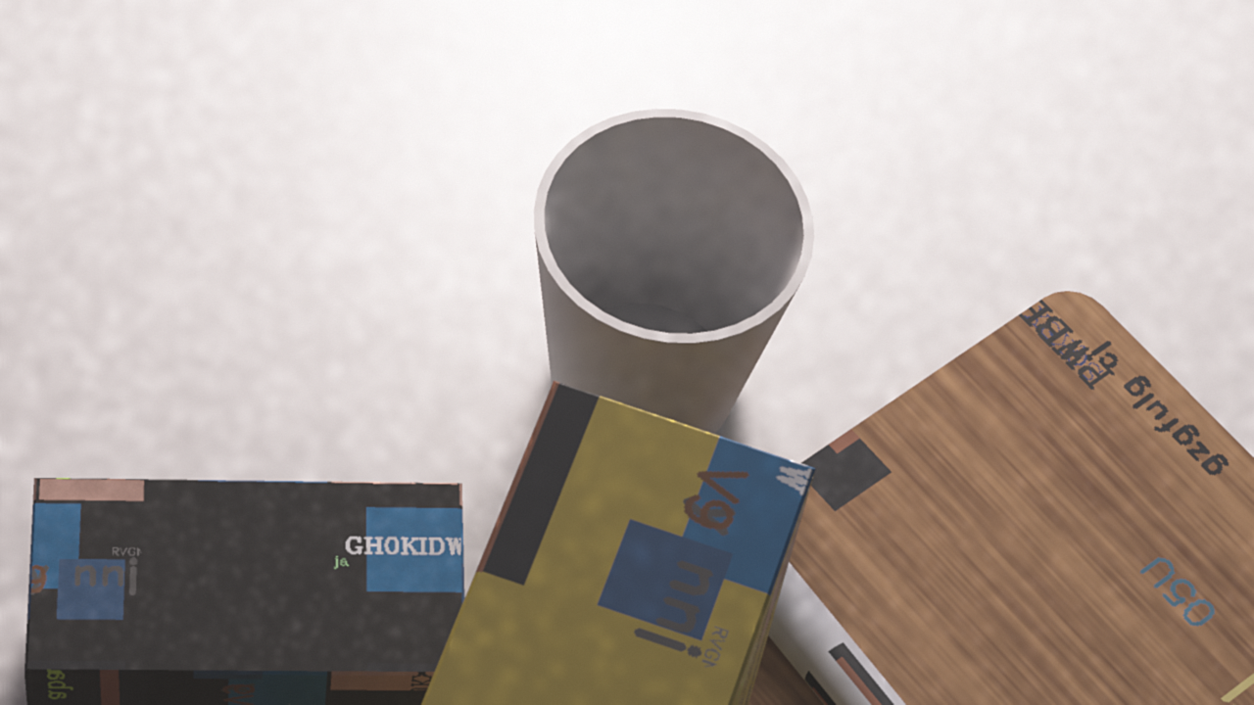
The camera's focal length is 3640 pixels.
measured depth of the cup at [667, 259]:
111 centimetres
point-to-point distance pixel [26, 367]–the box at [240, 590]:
16 centimetres
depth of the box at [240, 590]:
97 centimetres
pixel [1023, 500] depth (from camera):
110 centimetres
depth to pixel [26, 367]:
109 centimetres
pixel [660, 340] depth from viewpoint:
102 centimetres
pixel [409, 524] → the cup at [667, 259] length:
16 centimetres
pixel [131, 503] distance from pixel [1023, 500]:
28 centimetres
